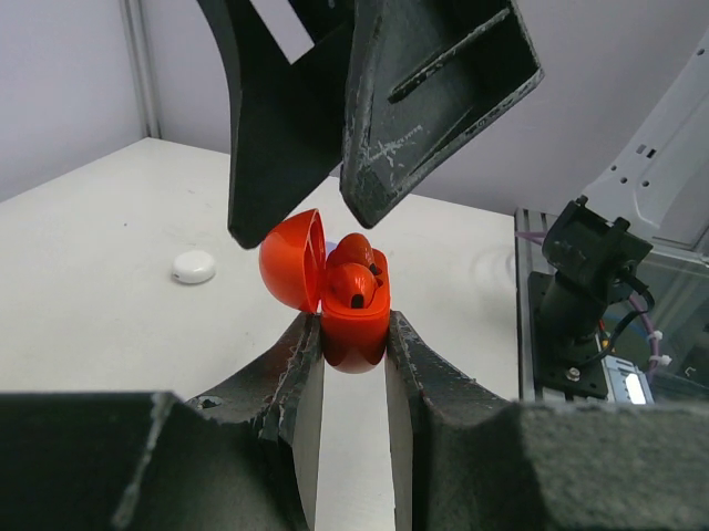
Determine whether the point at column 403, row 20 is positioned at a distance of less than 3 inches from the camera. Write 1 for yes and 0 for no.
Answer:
0
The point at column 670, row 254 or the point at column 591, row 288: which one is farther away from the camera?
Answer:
My answer is the point at column 670, row 254.
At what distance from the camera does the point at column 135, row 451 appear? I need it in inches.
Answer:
1.3 inches, roughly.
